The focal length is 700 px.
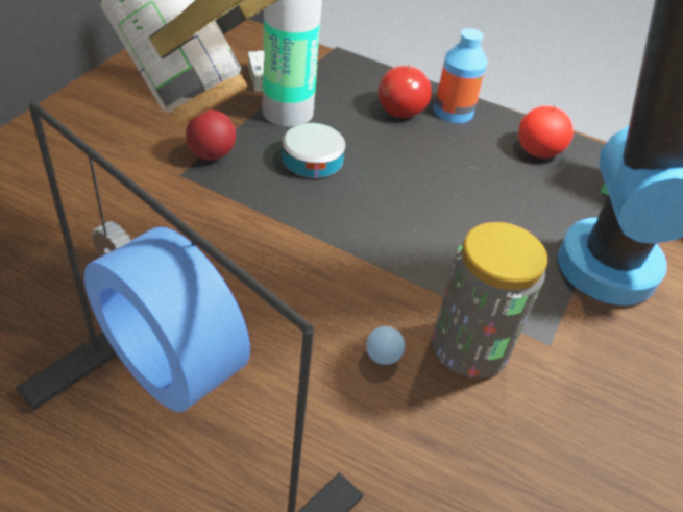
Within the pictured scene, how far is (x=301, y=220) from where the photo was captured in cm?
88.5

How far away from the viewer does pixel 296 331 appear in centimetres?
76.1

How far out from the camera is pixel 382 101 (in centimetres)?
104.2

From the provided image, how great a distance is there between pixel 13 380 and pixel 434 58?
228.1 cm

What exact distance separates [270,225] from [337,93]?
324mm

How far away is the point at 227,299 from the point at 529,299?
33.7 centimetres

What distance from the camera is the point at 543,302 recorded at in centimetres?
82.4

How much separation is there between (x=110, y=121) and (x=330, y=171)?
1.081 ft

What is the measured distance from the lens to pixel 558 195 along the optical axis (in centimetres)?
96.8

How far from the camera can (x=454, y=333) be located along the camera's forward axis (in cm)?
70.3

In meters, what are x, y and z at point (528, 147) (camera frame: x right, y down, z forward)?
(0.267, -0.155, 1.003)

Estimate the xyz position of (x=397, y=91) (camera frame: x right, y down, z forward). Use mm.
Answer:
(82, -240, 1015)

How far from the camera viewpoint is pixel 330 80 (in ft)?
3.68

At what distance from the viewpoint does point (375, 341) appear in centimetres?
71.8

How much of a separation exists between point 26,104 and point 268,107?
1.129ft

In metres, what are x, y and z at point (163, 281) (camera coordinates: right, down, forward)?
(-0.105, 0.015, 0.408)

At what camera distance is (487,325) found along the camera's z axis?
0.67 meters
